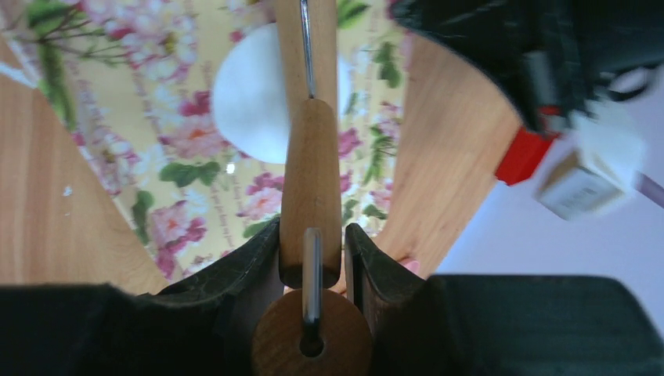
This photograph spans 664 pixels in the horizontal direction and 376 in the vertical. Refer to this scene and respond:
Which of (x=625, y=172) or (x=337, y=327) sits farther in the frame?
(x=625, y=172)

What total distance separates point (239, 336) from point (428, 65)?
0.909 ft

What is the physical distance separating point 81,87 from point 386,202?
10.83 inches

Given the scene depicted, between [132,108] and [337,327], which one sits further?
[132,108]

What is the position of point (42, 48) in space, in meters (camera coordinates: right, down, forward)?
(-0.118, -0.057, 0.137)

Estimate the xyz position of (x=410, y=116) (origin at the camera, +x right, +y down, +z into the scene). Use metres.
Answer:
(0.078, -0.066, 0.319)

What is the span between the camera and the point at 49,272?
0.203 meters

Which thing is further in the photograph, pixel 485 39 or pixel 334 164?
pixel 485 39

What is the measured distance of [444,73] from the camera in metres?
0.311

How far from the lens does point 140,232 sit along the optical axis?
0.205 meters

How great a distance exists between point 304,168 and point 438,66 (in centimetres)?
21.5

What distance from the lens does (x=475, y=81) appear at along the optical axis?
34.9 cm

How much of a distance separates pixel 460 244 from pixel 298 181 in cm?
55.9

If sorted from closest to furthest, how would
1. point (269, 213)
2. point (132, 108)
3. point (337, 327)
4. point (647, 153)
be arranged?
1. point (337, 327)
2. point (132, 108)
3. point (269, 213)
4. point (647, 153)

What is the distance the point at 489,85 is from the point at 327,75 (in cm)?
26.5

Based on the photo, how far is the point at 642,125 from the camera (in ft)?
1.451

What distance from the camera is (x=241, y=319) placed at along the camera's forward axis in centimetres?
8.0

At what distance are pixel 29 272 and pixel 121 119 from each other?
111mm

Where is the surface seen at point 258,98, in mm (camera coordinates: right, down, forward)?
(-44, -55, 211)

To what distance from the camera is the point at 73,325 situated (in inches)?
1.23

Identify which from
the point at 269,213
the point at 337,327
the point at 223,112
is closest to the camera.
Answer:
the point at 337,327

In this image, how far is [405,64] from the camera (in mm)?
255

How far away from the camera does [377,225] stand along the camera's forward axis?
37.9cm
